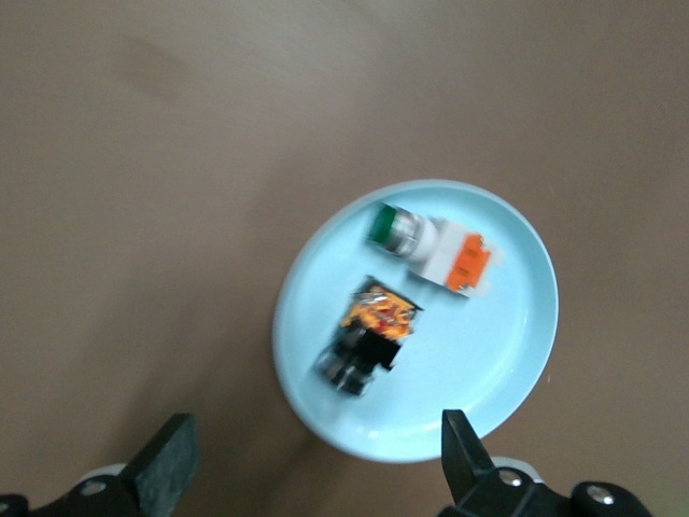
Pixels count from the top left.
(1) Order point (534, 305) and point (216, 176) by distance to the camera: which is closest?
[a] point (534, 305)
[b] point (216, 176)
Solution: b
(2) What's the straight distance from point (534, 305) over to point (607, 55)?
[a] 23.2cm
[b] 16.4cm
Solution: b
(3) Estimate the true distance between point (93, 178) and point (341, 25).
[a] 3.8cm
[b] 15.7cm
[c] 7.8cm
[d] 31.8cm
Solution: b
(4) Which is nearest the camera out of point (607, 55) and point (93, 178)?
[a] point (93, 178)
[b] point (607, 55)
Solution: a
(5) Tell me how far into the scene point (341, 25) sits, measured from the camera.
[a] 14.9cm
[b] 22.6cm
Solution: b
(6) Quick one: depth of point (173, 273)?
[a] 51.7cm
[b] 23.9cm
[c] 11.0cm
Solution: b
(7) From the camera, how far is point (542, 16)?
[a] 11.3cm
[b] 24.6cm
Solution: b
(8) Tell me how far it is between point (216, 176) and point (542, 16).
[a] 6.4cm
[b] 14.3cm
[c] 21.3cm
[d] 9.6cm
Solution: c
